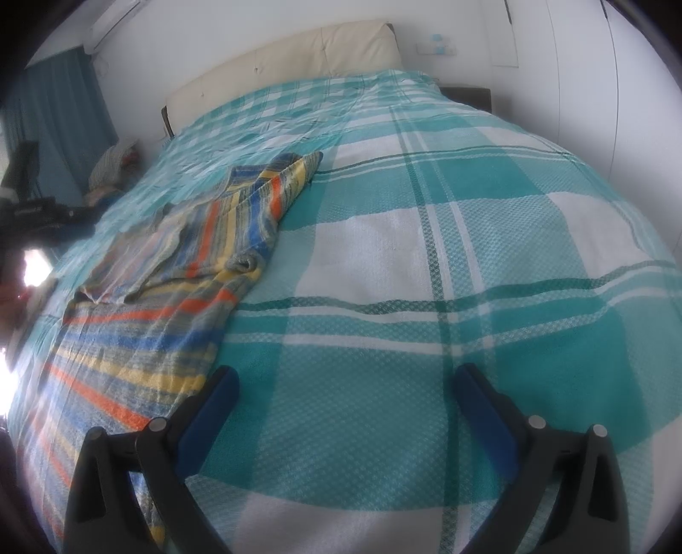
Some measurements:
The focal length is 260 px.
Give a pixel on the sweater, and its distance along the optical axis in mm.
(x=205, y=239), 215 mm
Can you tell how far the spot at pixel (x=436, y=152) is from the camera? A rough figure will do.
about 217 mm
